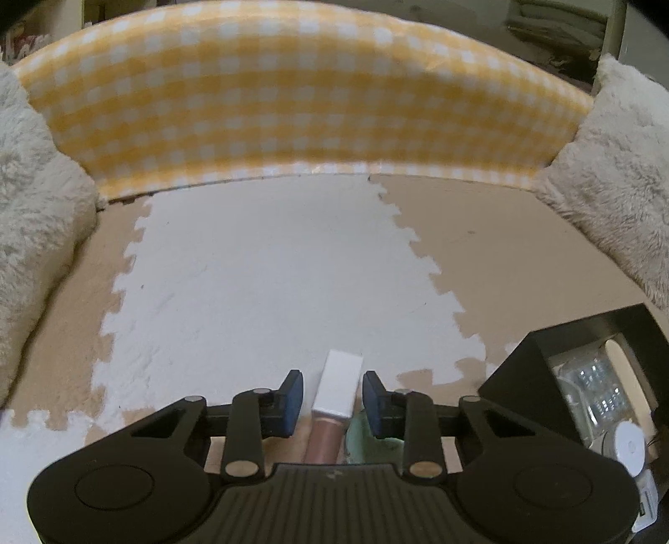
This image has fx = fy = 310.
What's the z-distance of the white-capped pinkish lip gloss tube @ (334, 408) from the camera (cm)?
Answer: 16
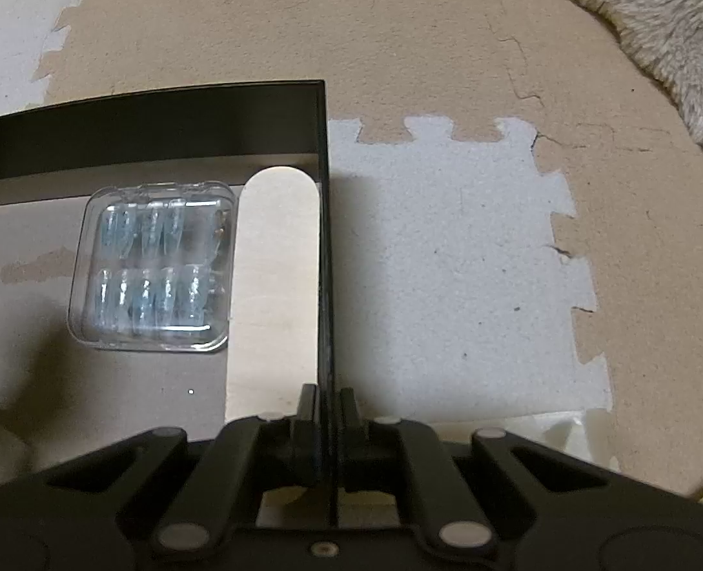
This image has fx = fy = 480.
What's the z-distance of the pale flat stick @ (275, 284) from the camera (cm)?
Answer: 18
